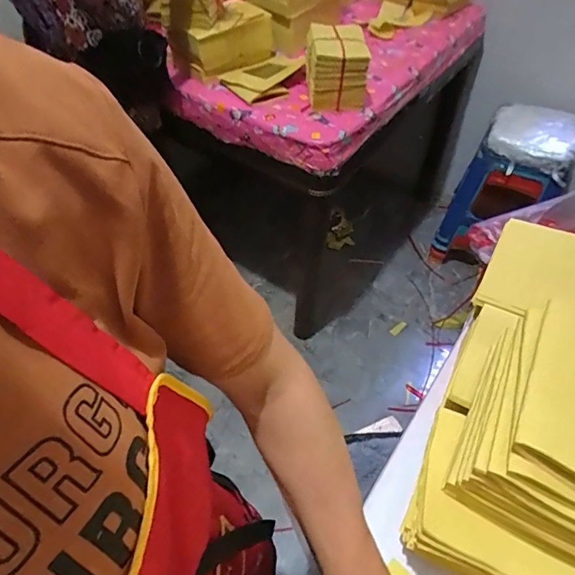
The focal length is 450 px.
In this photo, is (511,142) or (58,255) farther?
(511,142)

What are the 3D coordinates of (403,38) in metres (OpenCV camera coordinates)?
(0.357, -0.770, 1.401)

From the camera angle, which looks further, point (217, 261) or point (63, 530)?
point (217, 261)

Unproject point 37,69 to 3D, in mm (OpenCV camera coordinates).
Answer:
(-104, -91, 190)

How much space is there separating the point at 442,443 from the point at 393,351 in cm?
124.7

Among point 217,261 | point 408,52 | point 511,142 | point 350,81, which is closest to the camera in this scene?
point 217,261

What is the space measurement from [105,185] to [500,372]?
352mm

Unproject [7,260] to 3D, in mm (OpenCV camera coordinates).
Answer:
(-107, -10, 173)

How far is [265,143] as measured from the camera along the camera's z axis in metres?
1.089

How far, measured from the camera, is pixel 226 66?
4.132 feet

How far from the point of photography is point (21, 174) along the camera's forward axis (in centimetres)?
17.9

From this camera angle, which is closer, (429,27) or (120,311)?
(120,311)

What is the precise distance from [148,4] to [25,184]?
1.442 metres

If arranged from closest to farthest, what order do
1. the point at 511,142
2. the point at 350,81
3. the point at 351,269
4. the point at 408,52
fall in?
1. the point at 350,81
2. the point at 408,52
3. the point at 511,142
4. the point at 351,269

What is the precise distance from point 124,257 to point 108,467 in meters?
0.094

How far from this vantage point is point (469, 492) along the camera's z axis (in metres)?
0.352

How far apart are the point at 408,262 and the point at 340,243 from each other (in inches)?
12.94

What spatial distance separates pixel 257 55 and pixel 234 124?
29.1 centimetres

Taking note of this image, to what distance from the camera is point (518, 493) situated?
320mm

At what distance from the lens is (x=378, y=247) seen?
2.298m

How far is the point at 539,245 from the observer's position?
54.7 centimetres

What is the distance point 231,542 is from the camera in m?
0.468

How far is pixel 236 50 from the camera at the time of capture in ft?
4.069
